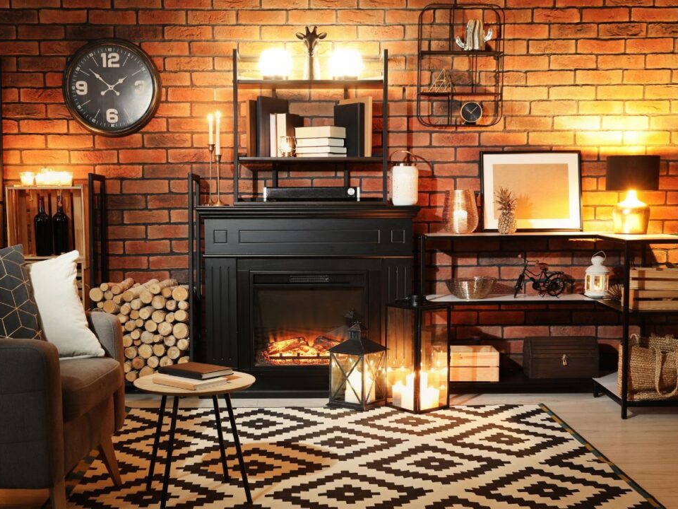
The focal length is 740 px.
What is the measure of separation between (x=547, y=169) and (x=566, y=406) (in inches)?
53.3

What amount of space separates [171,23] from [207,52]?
0.86 ft

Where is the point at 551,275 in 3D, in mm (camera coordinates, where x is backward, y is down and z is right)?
(-4220, 118, 1200)

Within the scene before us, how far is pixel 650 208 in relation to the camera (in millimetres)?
4409

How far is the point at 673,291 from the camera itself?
3.68m

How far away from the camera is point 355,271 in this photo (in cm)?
398

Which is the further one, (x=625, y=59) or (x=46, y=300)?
(x=625, y=59)

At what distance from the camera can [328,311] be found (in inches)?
161

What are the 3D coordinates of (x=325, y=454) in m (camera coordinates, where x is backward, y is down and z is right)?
(-3.02, 0.82, -0.06)

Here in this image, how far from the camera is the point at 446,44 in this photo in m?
4.29

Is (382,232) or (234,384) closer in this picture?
(234,384)

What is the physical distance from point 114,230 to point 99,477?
184cm

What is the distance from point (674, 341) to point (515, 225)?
3.25 feet

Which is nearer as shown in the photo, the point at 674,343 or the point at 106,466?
the point at 106,466

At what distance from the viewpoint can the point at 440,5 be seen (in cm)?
423

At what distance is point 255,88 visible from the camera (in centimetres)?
425

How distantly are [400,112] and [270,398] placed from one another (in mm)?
1787

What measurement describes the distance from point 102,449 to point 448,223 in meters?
2.33

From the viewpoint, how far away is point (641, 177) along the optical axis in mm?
3952

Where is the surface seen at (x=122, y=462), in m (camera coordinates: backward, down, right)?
(-2.90, 0.83, -0.86)

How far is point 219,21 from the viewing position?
4179mm
